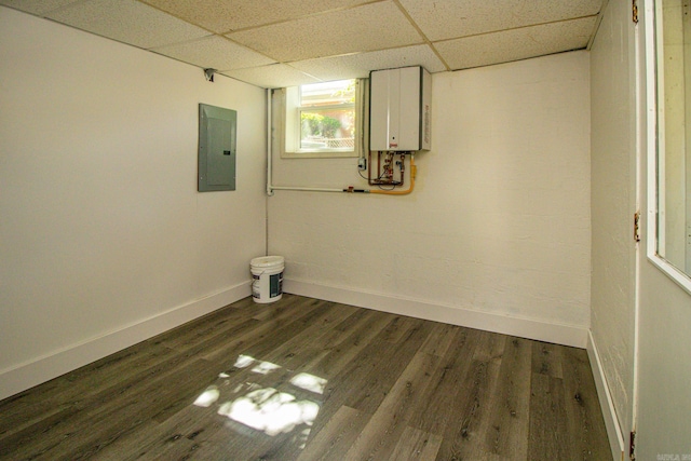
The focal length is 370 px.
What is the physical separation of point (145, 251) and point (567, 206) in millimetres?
3345

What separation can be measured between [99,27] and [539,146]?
3.26 meters

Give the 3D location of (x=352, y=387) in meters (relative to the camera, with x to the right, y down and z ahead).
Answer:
(0.04, 0.99, 2.36)

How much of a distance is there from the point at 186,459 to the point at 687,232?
2126 mm

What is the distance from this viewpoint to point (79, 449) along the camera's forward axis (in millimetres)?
1799

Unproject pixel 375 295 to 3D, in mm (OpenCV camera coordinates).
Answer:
(299, 651, 3746)

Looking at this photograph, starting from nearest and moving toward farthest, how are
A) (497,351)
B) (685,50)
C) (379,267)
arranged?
(685,50), (497,351), (379,267)

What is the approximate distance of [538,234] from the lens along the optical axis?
3.01 meters

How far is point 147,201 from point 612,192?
3.17 metres

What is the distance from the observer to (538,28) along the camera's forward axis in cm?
239

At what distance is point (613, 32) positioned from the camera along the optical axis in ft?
6.20

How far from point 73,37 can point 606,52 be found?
3287 millimetres

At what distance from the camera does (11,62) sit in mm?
2168

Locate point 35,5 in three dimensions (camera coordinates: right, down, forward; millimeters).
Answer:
(-1775, -1284, 2131)

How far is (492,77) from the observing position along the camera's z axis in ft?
10.2

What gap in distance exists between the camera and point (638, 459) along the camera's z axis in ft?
4.58

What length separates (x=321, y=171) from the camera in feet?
13.0

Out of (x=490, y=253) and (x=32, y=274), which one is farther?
(x=490, y=253)

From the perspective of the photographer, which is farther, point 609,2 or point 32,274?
point 32,274

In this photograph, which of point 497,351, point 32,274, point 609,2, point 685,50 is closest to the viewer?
point 685,50

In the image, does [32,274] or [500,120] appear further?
[500,120]

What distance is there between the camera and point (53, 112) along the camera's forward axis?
237 cm

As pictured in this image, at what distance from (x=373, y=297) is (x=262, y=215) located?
1.58 m
